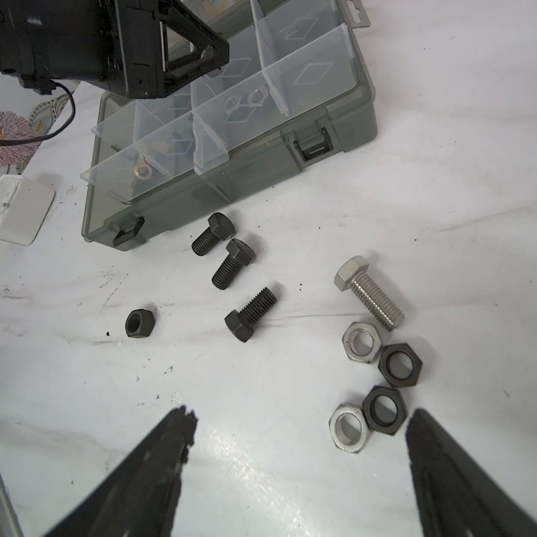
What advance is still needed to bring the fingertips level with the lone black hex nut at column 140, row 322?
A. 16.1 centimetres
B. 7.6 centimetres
A
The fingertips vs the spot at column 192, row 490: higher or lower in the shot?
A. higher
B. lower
A
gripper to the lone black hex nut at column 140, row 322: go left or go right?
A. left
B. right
A
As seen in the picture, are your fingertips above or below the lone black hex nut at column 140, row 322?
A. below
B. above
A
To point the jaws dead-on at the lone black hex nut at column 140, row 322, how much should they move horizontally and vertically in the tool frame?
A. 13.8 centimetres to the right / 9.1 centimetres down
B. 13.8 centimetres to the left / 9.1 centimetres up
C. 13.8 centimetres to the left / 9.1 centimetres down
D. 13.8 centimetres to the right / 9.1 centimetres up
C
